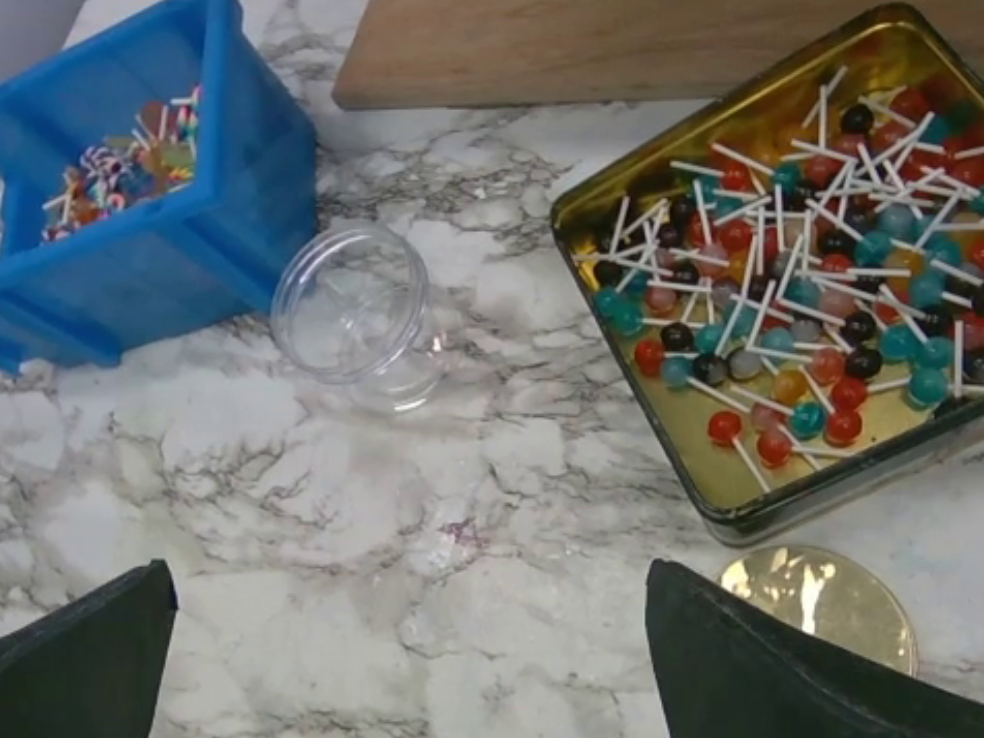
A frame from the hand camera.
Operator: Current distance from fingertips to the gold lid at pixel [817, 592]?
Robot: Approx. 23.1 cm.
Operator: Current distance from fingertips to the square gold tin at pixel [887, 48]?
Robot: Approx. 34.9 cm.
